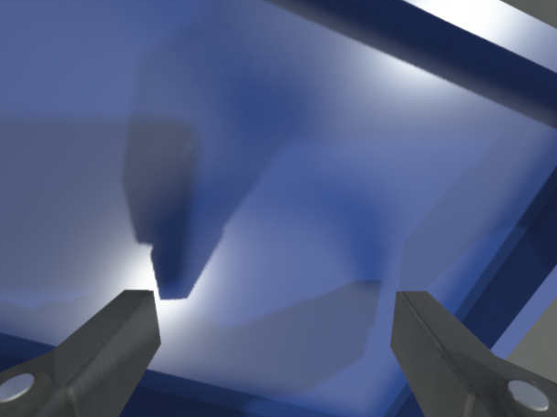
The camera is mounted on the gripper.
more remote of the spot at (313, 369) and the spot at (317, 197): The spot at (313, 369).
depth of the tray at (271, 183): 76 millimetres.
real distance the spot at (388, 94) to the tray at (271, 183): 38 millimetres.
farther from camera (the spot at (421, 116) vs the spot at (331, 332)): The spot at (331, 332).
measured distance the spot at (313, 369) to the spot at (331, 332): 17 millimetres.
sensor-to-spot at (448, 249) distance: 84 millimetres.
